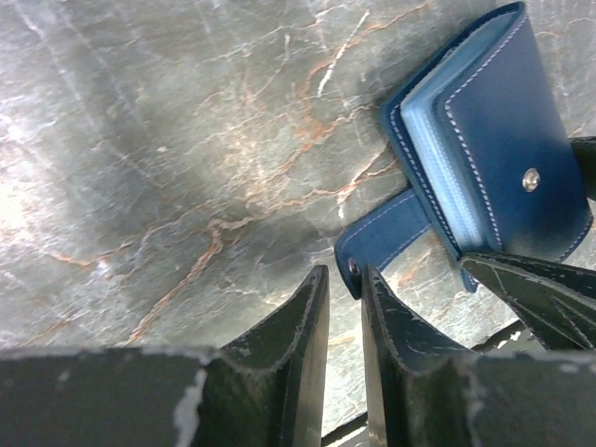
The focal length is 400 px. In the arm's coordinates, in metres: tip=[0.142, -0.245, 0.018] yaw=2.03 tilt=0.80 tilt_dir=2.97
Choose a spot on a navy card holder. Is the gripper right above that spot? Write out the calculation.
Navy card holder: at (472, 123)
Where the gripper would land: (340, 273)
Gap right in the picture ≈ 0.036 m
Gap up in the picture ≈ 0.055 m
Picture right, in the arm's axes = (cos(yaw), sin(yaw)) = (cos(2.03), sin(2.03)) = (-0.443, 0.896)
Picture up, in the arm's axes = (-sin(yaw), cos(yaw)) = (-0.896, -0.443)
Move = gap right · picture right + gap up · picture up = 0.036 · (-0.443, 0.896) + 0.055 · (-0.896, -0.443) = (-0.065, 0.008) m
Target = tip + move = (0.142, -0.245) + (-0.065, 0.008) = (0.077, -0.237) m
Distance to move = √((-0.065)² + 0.008²) = 0.065 m
Lined up (within 0.02 m)? 0.065 ≥ 0.02, so no
